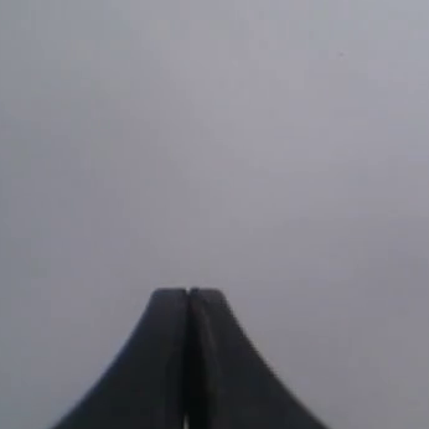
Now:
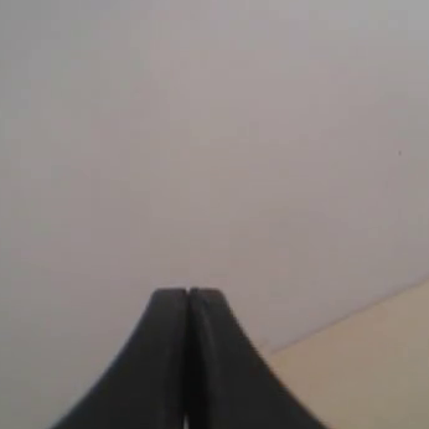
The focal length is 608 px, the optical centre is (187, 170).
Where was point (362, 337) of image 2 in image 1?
out of view
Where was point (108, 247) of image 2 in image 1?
out of view
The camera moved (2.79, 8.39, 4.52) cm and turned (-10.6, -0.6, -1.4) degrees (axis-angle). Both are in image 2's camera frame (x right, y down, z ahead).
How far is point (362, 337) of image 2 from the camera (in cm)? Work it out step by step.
In image 1: out of view, so can't triangulate
Estimated depth ≈ 70.7 cm
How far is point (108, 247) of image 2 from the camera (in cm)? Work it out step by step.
In image 1: out of view, so can't triangulate
Estimated depth ≈ 65.7 cm
